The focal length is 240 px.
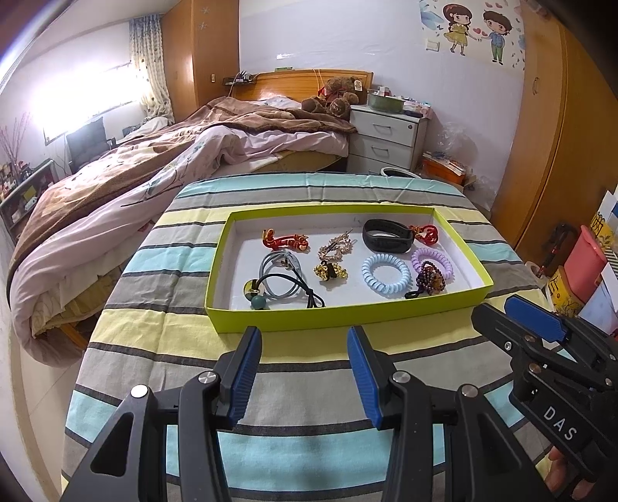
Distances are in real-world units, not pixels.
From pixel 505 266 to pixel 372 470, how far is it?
1.033 feet

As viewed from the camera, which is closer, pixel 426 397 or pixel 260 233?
pixel 426 397

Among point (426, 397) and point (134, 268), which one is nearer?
point (426, 397)

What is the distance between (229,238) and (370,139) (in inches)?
47.86

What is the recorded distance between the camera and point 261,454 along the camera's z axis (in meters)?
0.123

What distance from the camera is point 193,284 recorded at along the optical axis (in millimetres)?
231

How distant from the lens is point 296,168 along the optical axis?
1029mm

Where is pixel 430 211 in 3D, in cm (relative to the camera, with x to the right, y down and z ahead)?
(17.7, -8.5, 29.8)

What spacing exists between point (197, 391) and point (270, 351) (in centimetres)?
12.0

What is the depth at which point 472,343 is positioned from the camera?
0.182 m

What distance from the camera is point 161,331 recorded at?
18.6cm

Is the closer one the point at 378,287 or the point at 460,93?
the point at 378,287

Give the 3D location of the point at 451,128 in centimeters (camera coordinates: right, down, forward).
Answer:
(96.5, -94.4, 115.4)

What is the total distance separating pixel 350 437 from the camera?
0.134m

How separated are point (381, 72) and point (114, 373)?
6.381 ft

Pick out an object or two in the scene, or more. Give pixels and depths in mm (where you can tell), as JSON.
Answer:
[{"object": "striped table", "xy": [309, 390], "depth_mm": 161}, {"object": "shallow lime-green tray", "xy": [270, 317], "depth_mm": 179}, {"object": "bed", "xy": [154, 162], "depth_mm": 701}, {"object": "purple coil hair tie", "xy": [432, 260]}, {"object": "black wristband", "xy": [386, 235]}, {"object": "wooden wardrobe", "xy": [560, 154]}]

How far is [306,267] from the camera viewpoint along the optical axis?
251 millimetres

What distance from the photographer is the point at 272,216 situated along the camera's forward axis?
287 millimetres
